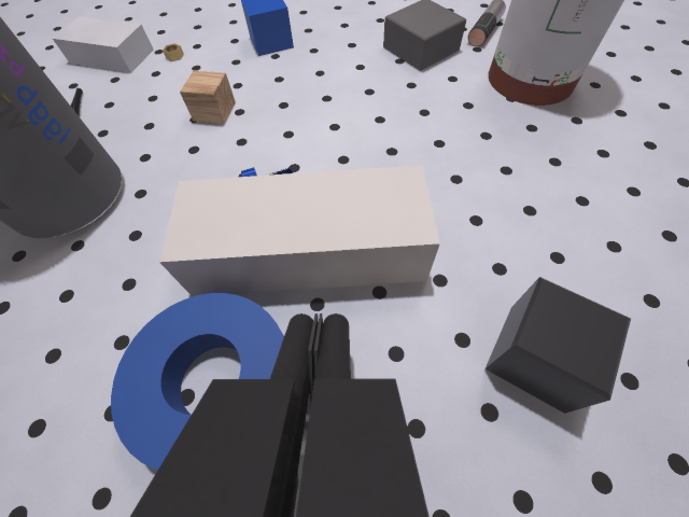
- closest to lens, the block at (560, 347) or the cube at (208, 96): The block
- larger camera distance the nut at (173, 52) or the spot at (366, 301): The nut at (173, 52)
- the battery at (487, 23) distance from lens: 28.1 centimetres
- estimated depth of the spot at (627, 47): 28.1 centimetres
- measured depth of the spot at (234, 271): 16.5 centimetres
